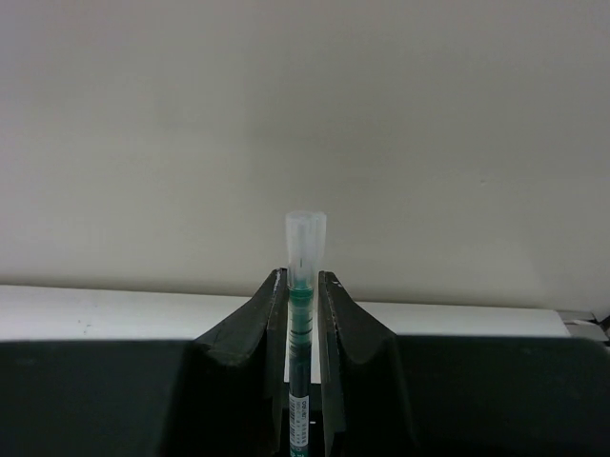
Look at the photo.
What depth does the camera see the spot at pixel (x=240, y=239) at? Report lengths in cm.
approx. 35.0 cm
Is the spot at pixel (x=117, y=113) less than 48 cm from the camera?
yep
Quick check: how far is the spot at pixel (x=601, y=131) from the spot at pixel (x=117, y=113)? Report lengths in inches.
approx. 14.0 in
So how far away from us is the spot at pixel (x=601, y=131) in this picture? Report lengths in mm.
approx. 285 mm
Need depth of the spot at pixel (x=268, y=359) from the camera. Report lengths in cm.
approx. 8.0 cm
